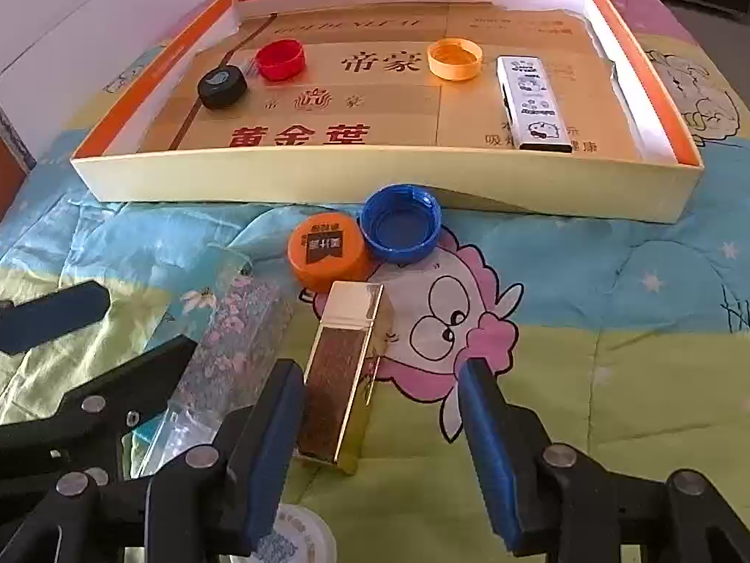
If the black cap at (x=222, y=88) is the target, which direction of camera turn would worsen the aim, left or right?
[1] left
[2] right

[2] right

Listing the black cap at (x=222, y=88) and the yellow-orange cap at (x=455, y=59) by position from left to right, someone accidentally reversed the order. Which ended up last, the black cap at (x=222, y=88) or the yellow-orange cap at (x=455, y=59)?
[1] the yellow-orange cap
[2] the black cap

[2] the black cap

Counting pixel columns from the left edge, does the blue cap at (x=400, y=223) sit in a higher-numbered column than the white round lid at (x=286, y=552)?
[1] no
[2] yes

[2] yes

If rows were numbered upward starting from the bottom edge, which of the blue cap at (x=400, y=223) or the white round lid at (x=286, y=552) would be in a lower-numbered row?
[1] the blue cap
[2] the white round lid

[2] the white round lid

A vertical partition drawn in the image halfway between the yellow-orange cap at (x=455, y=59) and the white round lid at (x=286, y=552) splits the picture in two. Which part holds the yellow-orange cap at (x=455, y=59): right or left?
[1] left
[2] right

[2] right

